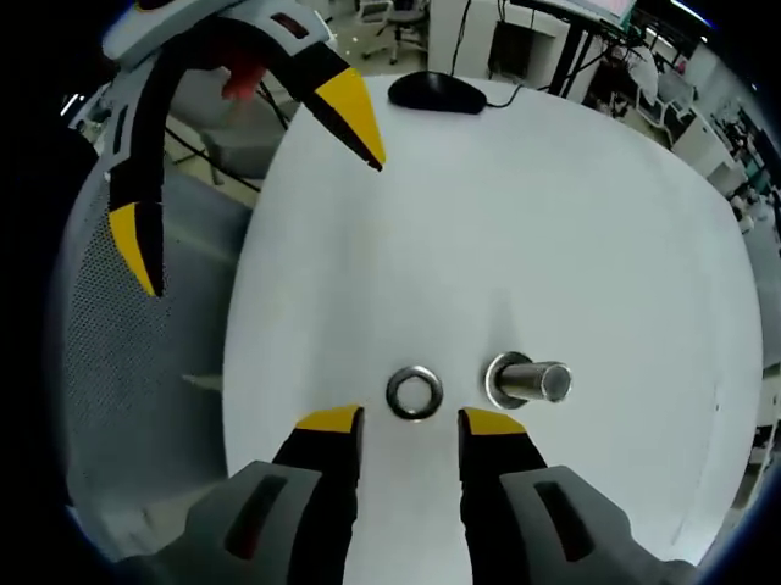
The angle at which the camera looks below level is 72°.
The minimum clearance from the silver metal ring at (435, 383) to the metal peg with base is 0.025 m.
